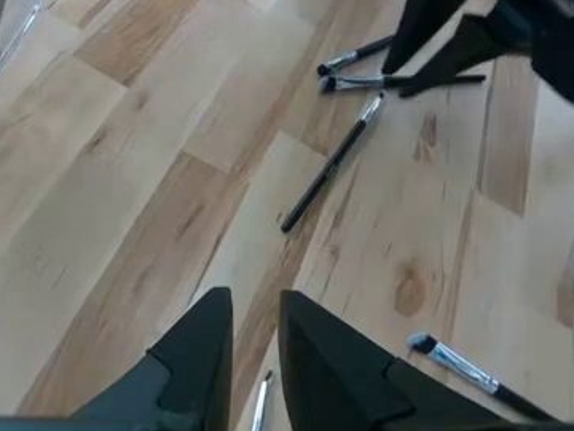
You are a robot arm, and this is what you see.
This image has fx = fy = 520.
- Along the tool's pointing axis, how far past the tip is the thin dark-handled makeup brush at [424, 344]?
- 14.2 cm forward.
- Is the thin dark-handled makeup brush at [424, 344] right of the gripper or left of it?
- Right, I think.
